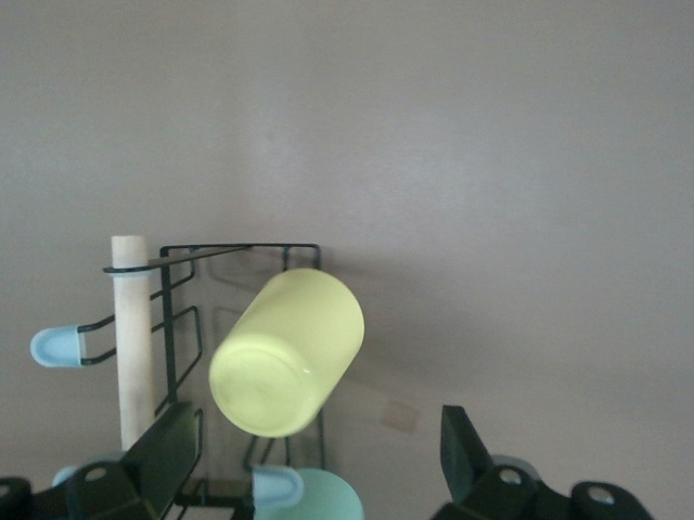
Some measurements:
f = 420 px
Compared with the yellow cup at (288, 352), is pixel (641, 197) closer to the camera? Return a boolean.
false
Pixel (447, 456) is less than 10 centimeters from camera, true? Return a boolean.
false
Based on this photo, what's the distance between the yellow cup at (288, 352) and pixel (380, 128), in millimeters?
I get 220 millimeters.
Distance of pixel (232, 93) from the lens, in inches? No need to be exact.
13 inches or so.
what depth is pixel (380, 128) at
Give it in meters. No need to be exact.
Roughly 0.34 meters.
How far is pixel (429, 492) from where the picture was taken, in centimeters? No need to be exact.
Roughly 36 centimeters from the viewpoint.
